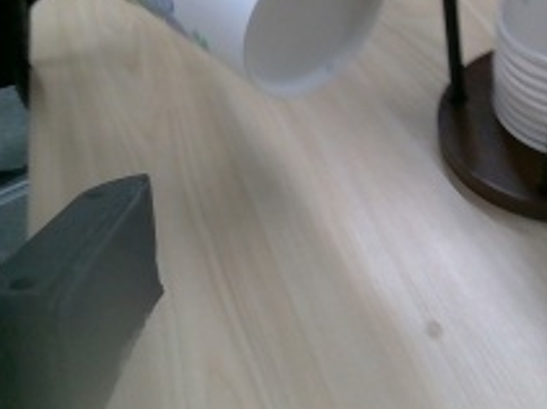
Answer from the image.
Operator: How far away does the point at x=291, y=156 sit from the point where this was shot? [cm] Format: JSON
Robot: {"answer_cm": 27.2}
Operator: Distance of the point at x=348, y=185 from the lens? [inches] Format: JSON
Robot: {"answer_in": 9.9}
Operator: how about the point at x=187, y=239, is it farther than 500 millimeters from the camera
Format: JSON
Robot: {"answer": false}
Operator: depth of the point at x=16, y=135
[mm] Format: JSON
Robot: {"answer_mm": 1570}
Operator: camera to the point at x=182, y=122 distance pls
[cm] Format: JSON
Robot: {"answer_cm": 31.1}
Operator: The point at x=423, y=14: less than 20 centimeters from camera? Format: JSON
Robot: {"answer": false}
